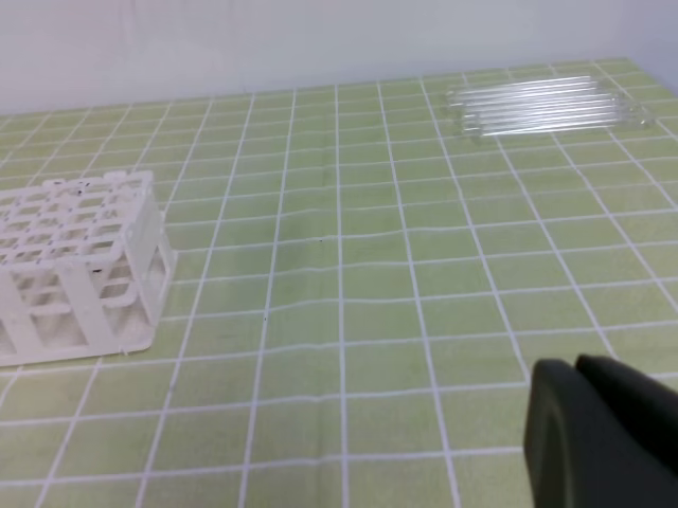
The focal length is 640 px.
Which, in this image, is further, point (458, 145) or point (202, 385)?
point (458, 145)

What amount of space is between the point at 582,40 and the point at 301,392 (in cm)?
57.9

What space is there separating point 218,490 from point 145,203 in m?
0.187

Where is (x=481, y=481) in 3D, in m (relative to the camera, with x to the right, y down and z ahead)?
(0.067, 0.091, 0.283)

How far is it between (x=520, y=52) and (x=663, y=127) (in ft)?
0.716

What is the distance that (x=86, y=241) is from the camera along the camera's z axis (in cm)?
35.9

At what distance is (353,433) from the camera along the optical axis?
313 millimetres

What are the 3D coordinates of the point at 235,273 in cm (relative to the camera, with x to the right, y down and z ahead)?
(-6.3, 0.1, 44.1)

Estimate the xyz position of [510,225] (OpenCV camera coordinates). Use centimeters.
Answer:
(12.9, -3.3, 45.6)

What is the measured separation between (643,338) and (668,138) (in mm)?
271

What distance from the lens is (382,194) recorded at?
1.687ft

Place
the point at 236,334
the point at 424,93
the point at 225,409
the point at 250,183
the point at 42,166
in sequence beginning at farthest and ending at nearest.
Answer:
the point at 424,93 → the point at 42,166 → the point at 250,183 → the point at 236,334 → the point at 225,409

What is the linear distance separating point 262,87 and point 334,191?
0.920 ft

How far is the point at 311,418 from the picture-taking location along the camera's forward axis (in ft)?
1.062

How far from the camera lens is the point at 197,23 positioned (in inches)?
28.00

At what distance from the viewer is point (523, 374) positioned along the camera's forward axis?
1.095 ft

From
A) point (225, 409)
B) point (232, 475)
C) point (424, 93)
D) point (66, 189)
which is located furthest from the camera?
point (424, 93)

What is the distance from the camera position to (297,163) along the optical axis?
57.9cm

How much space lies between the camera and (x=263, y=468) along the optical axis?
0.301 meters

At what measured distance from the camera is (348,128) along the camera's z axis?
2.078 ft

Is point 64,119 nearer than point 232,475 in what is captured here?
No

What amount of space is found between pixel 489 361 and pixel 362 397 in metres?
0.071

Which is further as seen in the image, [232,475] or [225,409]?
[225,409]
